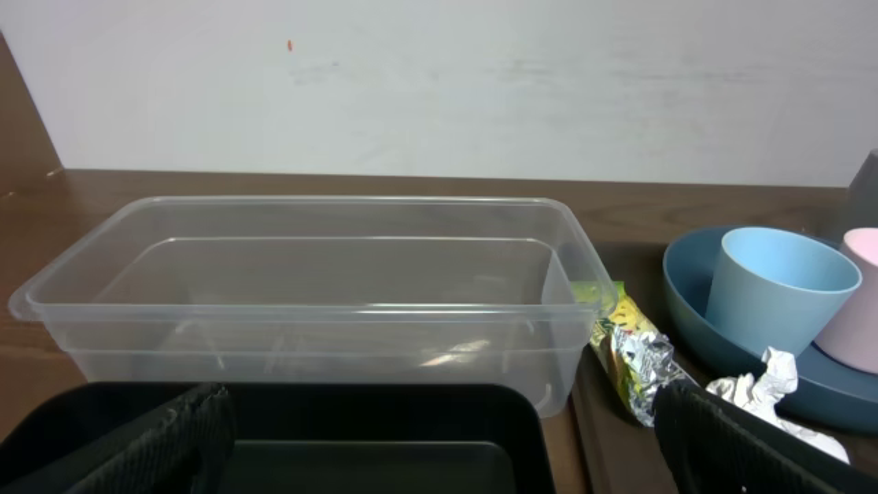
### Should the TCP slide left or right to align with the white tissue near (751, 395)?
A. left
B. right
B.

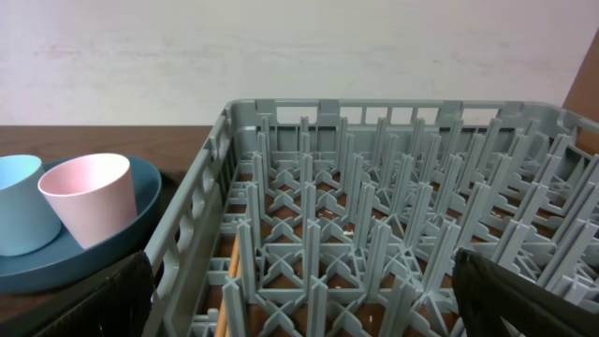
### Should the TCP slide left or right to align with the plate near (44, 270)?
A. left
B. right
A.

